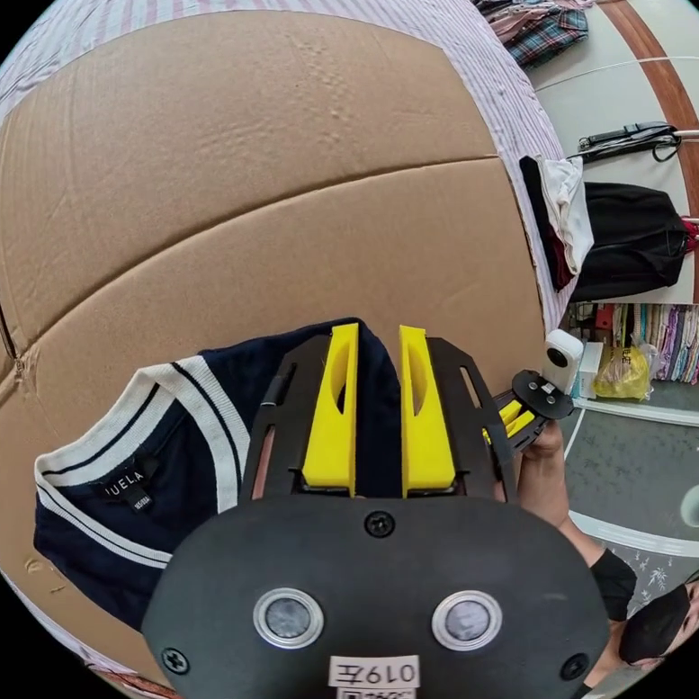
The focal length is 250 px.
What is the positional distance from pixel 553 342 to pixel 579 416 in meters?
2.407

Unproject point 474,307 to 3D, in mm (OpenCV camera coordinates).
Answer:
(207, -68, 381)

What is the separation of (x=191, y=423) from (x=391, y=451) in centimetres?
22.6

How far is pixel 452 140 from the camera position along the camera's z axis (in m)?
0.327

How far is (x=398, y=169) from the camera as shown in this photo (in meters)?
0.281

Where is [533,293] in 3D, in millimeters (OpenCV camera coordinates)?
(439, -128, 494)

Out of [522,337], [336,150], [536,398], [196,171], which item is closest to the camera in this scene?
[196,171]

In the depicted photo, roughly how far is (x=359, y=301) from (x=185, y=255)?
0.600ft

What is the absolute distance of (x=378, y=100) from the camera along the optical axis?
0.810 ft

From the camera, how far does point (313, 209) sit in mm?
238

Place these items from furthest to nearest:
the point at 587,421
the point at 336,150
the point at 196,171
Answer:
1. the point at 587,421
2. the point at 336,150
3. the point at 196,171

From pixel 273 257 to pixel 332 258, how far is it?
0.205 ft

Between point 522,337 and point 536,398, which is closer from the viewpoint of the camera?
point 536,398

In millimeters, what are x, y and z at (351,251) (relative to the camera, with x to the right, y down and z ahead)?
(1, -108, 265)

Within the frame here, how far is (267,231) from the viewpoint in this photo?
22.0 cm

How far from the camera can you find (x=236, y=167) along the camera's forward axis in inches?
7.56

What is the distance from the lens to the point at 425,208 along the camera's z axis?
12.18 inches

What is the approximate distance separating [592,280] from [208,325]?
2.314m

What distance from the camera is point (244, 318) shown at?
221 mm

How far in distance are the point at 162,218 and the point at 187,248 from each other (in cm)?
3.9

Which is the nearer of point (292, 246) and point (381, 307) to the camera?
point (292, 246)

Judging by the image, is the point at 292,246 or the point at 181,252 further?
the point at 292,246

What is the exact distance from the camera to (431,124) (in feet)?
0.980
